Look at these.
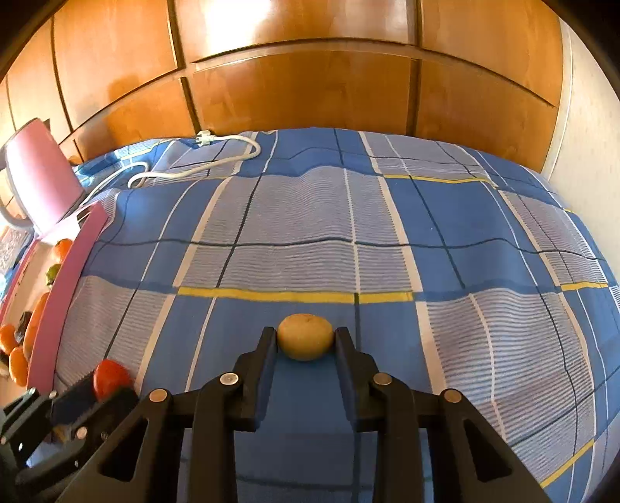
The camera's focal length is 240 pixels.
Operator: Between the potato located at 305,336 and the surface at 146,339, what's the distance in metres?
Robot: It's about 0.110 meters.
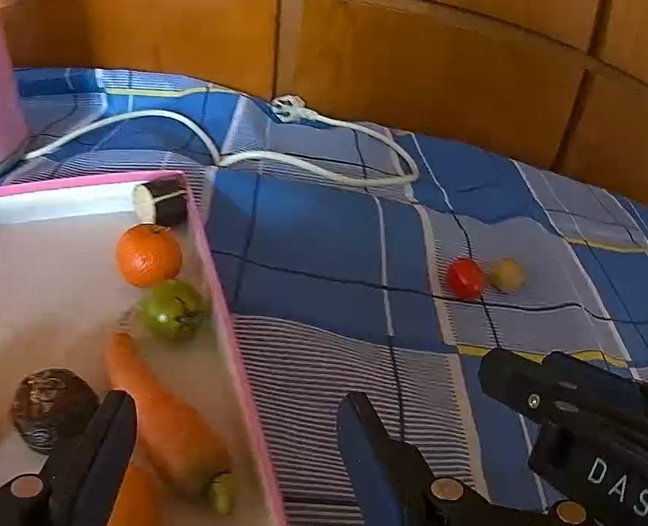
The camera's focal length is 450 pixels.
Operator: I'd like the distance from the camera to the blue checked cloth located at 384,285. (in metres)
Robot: Its depth is about 0.294 meters.
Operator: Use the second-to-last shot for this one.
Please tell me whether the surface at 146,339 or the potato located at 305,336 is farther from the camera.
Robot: The surface at 146,339 sits farther back.
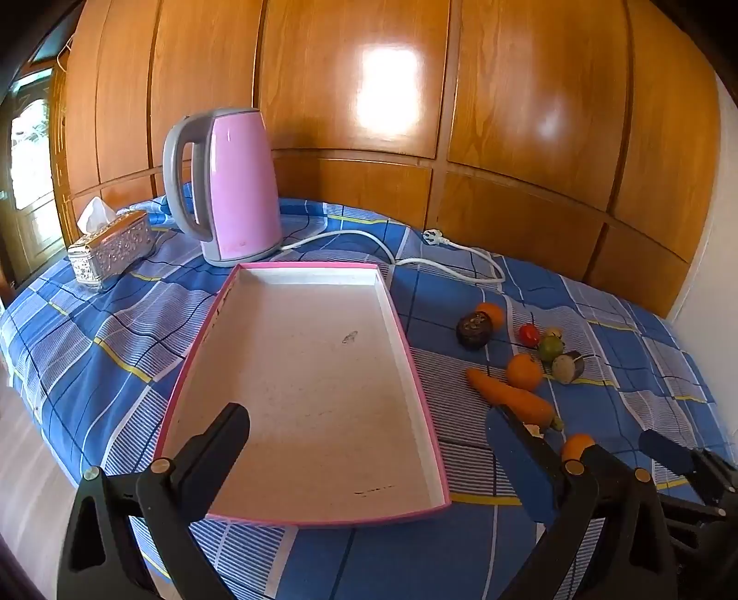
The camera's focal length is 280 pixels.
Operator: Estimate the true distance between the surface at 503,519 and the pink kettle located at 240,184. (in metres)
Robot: The distance is about 0.463 meters.
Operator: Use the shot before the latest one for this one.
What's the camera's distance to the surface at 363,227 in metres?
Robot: Somewhere near 0.326 meters.
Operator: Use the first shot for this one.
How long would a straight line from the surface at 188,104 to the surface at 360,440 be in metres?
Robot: It comes to 0.498 meters.
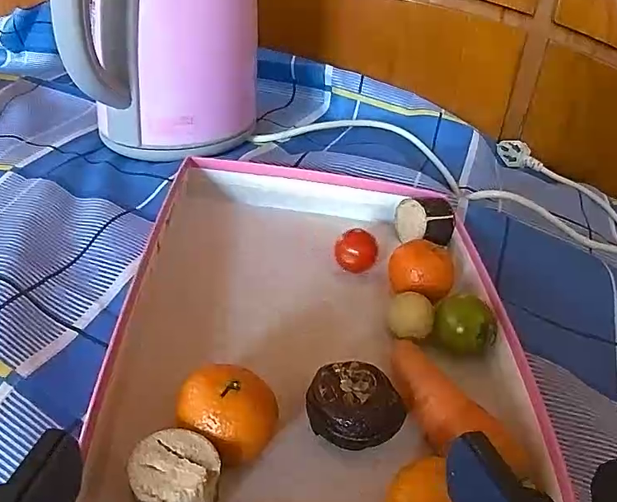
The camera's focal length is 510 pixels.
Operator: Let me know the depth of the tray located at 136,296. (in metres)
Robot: It's about 0.221 meters away.
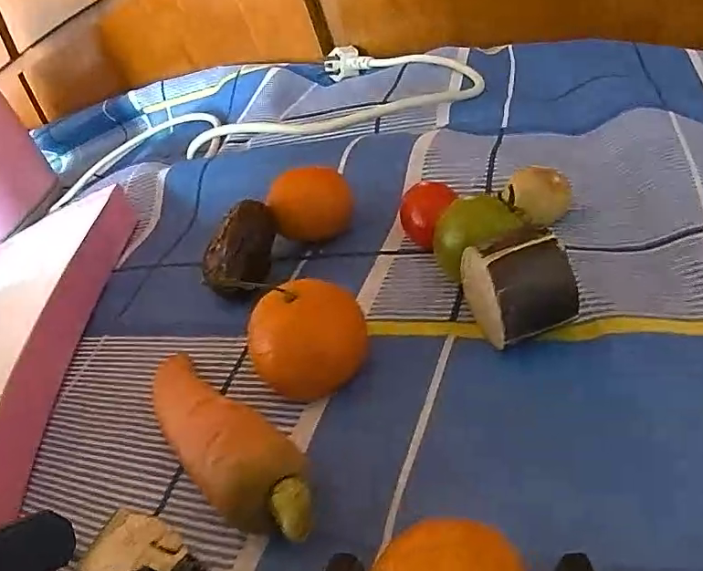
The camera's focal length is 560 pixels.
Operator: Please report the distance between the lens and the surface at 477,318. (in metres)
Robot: Looks like 0.178 meters.
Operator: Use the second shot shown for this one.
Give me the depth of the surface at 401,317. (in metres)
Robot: About 0.275 meters from the camera.
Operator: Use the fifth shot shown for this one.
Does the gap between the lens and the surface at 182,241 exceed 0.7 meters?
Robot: no
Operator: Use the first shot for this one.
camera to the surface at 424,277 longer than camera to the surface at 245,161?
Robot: no
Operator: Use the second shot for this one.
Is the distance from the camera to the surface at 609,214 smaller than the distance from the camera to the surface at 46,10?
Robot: no
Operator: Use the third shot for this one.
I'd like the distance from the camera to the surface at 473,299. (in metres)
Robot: Close to 0.356 meters.
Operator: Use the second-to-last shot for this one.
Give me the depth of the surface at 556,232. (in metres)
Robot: Its depth is about 0.374 meters.
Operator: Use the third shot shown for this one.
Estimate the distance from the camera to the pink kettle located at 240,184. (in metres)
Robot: It's about 0.332 meters away.
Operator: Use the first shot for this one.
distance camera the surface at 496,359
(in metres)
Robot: Roughly 0.097 meters from the viewpoint.
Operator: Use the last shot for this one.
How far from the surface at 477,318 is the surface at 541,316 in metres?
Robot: 0.025 meters or so.
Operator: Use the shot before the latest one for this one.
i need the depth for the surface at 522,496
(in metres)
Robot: The camera is 0.077 meters from the surface at 522,496.
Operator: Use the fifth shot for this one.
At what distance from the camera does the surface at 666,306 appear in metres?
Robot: The depth is 0.161 meters.
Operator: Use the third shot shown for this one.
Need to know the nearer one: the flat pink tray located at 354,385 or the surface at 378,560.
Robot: The surface at 378,560 is closer to the camera.
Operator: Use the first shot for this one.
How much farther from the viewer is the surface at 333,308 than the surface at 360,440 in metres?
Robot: The surface at 333,308 sits 0.050 meters further back.
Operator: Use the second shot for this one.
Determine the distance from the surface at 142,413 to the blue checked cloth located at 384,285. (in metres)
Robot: About 0.180 meters apart.
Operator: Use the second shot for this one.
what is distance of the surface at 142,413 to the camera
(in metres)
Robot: That's 0.160 meters.
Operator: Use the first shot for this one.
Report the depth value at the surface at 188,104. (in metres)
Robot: Roughly 0.314 meters.
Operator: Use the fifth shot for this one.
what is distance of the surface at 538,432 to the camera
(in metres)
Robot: 0.142 meters, roughly.
